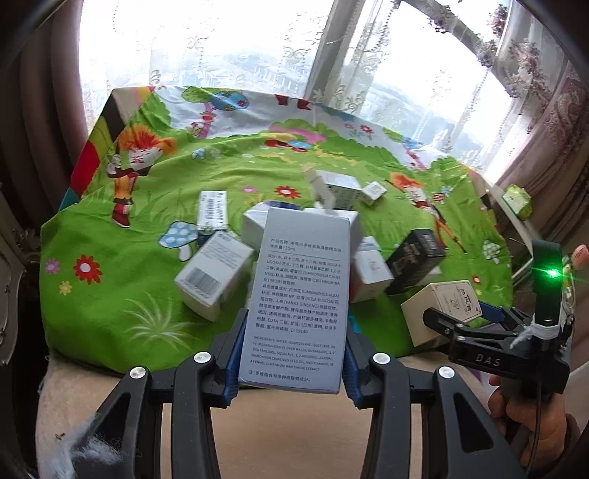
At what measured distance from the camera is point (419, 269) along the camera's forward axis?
0.22 meters

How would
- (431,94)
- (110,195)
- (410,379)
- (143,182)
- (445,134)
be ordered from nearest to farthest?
(410,379) → (110,195) → (143,182) → (431,94) → (445,134)

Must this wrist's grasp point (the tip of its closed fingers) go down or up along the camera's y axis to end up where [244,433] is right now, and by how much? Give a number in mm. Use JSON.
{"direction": "down", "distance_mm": 108}

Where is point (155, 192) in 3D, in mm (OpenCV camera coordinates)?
(-184, -86, 265)

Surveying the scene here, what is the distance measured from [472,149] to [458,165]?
0.28 m

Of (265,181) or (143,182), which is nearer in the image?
(143,182)

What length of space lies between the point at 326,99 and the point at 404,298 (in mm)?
575

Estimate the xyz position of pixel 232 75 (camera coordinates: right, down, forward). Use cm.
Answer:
(-15.3, -47.3, 44.8)

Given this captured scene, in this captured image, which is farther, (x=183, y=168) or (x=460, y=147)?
(x=460, y=147)

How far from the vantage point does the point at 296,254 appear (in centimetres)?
9.8

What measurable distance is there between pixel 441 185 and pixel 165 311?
0.64 metres

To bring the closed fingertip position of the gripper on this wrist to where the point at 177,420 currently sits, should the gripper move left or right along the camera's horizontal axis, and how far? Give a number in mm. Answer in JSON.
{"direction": "left", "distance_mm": 30}

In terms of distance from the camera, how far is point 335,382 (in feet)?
0.25

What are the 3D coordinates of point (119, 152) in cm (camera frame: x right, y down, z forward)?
(-27.2, -16.2, 25.8)

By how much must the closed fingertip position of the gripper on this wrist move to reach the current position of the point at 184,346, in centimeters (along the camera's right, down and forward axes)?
(-9.0, 4.4, 3.9)

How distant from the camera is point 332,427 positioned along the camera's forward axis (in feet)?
0.50

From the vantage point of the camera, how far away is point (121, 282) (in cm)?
17.2

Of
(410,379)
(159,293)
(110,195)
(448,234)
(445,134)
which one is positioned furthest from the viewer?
(445,134)

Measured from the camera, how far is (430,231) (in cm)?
22.3

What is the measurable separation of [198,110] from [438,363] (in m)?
0.65

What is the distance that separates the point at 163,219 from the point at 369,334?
0.28m

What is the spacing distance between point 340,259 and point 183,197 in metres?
0.26

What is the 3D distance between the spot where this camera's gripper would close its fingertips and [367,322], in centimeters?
13.8

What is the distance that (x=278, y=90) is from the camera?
0.51m

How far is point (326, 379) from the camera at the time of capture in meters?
0.08

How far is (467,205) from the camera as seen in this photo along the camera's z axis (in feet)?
1.46
